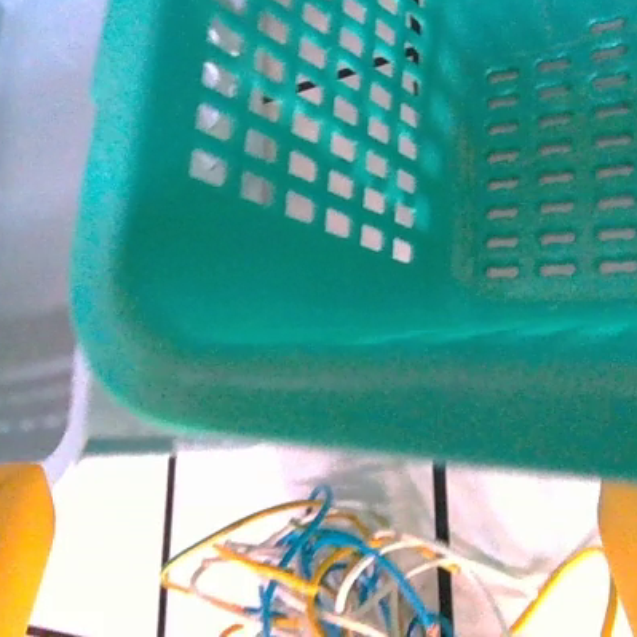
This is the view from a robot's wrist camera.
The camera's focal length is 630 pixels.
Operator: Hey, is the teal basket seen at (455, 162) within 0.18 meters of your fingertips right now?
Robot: Yes
